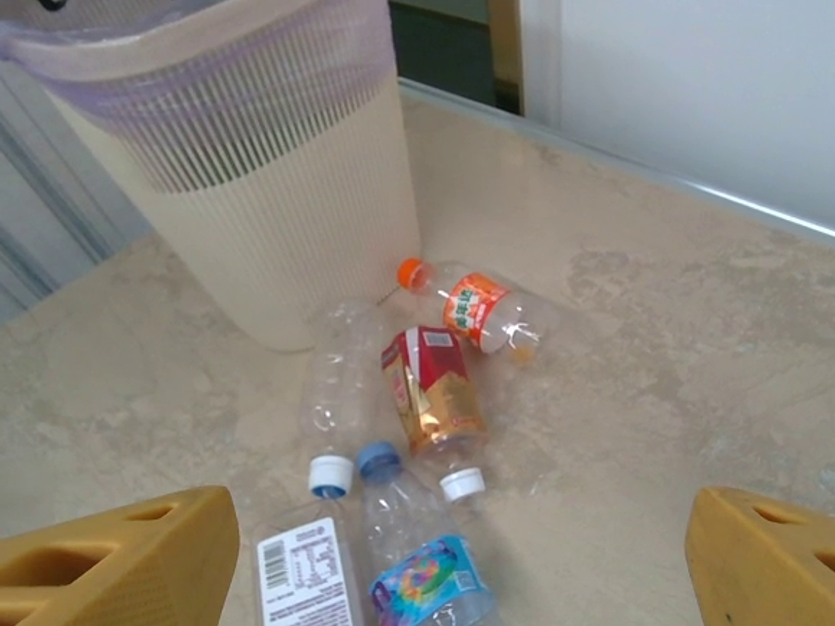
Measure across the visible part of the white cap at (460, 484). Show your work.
Physical size: about 2.8 cm
Edge pixels: (444, 490), (482, 477)
Apparent size = sqrt((482 - 444)^2 + (490 - 477)^2) = 40 px
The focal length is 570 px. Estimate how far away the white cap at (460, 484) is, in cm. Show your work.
Depth = focal length * physical size / apparent size = 570 * 2.8 / 40 = 39.9 cm
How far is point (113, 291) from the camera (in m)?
0.629
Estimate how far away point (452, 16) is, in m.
2.821
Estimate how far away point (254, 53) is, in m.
0.331
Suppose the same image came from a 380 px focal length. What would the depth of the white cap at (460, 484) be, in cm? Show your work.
Depth = focal length * physical size / apparent size = 380 * 2.8 / 40 = 26.6 cm
